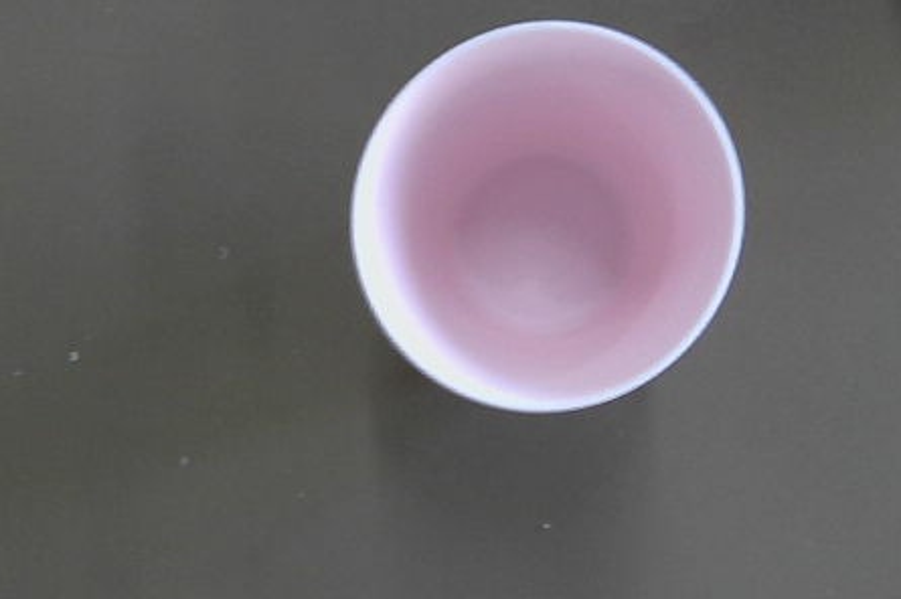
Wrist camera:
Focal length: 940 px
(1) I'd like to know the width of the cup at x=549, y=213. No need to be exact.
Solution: 8 centimeters.
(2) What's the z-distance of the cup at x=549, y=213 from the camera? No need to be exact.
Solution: 26 centimeters.
